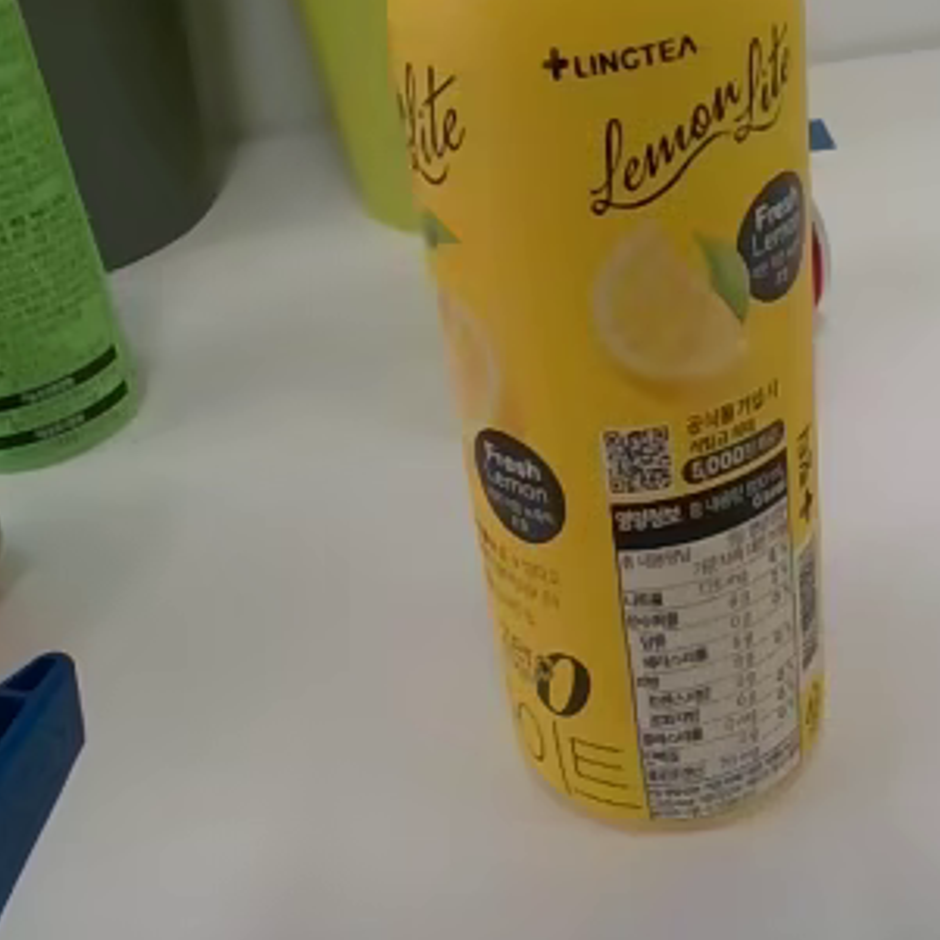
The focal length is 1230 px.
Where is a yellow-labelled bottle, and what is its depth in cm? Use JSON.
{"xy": [598, 57], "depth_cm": 16.0}
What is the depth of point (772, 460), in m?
0.197
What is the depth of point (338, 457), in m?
0.368
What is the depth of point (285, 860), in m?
0.241
